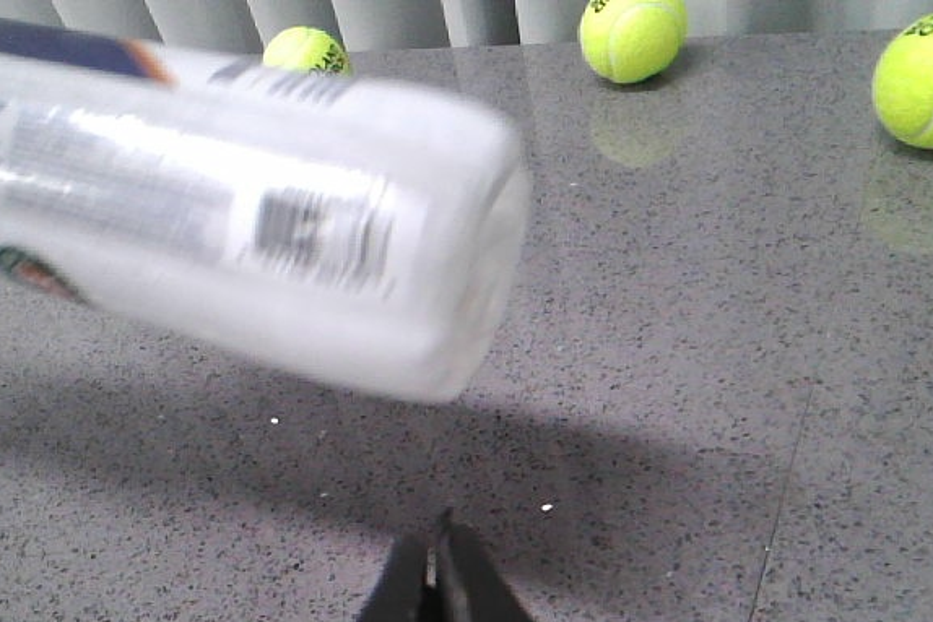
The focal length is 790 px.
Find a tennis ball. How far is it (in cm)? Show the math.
Pixel: (631, 39)
Endpoints: (581, 42), (681, 42)
Apparent size = 681 - 581 = 100 px
Actual size ~ 6.2 cm
Distance = focal length * actual size / apparent size = 790 * 6.2 / 100 = 49.0 cm
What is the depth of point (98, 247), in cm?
19.1
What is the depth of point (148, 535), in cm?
34.1
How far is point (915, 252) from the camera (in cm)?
34.4
